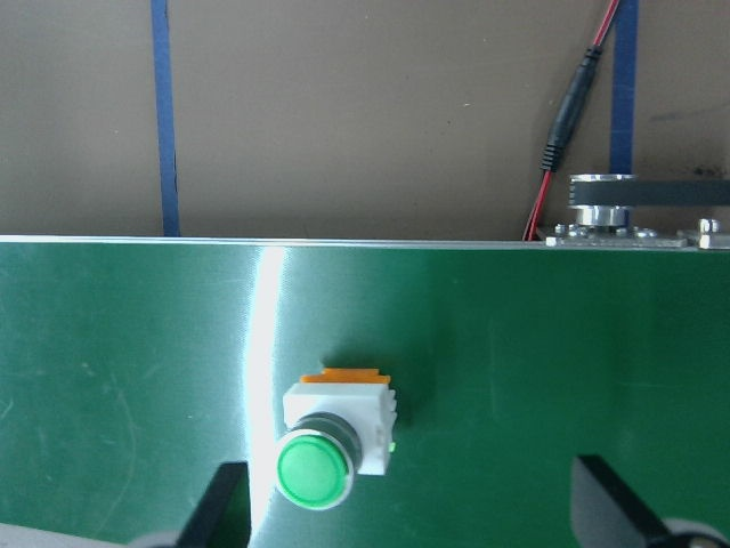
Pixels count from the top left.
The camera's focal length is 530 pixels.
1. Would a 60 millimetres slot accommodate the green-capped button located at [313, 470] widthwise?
Yes.
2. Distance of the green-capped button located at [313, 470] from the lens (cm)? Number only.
18.7
